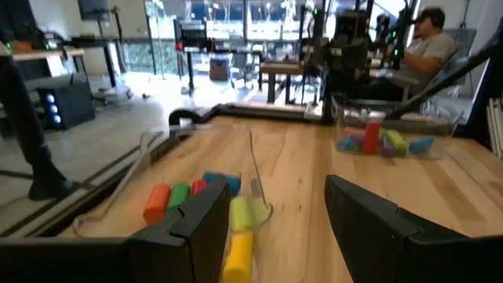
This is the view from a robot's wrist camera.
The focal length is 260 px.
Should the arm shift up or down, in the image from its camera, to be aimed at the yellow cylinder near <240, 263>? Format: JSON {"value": "down"}
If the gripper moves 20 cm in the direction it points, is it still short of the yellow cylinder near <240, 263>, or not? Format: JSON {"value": false}
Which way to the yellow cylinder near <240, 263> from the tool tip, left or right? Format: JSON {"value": "left"}
